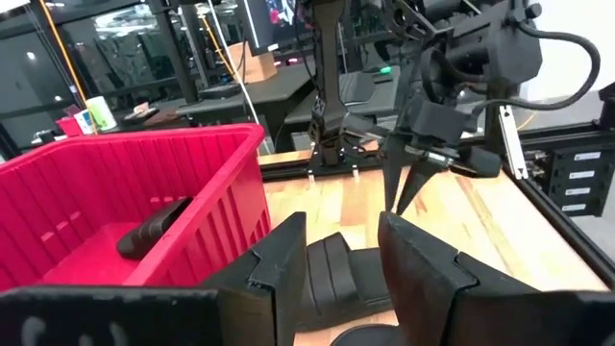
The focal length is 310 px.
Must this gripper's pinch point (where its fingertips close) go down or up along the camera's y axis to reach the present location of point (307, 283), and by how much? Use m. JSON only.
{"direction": "down", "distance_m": 0.121}

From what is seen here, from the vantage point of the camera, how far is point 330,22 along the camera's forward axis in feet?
1.837

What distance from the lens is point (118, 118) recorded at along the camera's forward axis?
254.0 centimetres

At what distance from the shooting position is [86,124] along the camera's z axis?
233.3 centimetres

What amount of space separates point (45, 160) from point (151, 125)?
1.800 metres

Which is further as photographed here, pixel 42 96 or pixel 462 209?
pixel 42 96

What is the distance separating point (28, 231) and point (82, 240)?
111 mm

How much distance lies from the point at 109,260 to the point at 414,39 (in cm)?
64.3

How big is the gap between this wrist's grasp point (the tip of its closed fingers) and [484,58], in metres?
0.279

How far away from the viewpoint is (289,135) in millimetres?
1184

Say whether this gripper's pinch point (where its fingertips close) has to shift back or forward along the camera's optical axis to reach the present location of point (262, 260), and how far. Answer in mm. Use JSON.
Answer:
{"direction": "back", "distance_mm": 39}

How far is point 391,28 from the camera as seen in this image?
1.220 feet

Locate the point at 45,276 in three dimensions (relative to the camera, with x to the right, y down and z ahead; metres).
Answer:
(-0.494, 0.186, 0.574)

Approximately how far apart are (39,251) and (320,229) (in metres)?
0.524

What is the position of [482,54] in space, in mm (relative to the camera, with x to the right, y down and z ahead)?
(166, -117, 297)

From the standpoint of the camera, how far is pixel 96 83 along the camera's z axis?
4.079 m

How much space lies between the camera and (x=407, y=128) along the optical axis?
35.1cm

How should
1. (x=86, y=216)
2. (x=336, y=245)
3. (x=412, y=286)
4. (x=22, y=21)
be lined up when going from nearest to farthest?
(x=412, y=286)
(x=336, y=245)
(x=86, y=216)
(x=22, y=21)

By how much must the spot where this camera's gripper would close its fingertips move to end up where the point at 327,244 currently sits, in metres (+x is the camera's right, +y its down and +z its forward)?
(0.014, 0.080, 0.343)

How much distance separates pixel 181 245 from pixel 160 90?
4366mm

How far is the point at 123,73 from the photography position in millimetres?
4012

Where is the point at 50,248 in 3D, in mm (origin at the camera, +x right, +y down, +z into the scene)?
(-498, 138, 589)

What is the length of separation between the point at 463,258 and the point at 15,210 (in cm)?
72.2

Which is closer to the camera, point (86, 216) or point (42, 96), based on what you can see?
point (86, 216)

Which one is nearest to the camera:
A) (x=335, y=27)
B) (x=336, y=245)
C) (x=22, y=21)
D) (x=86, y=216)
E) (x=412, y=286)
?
(x=412, y=286)

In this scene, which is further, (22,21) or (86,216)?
(22,21)

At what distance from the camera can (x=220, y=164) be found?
2.013 ft
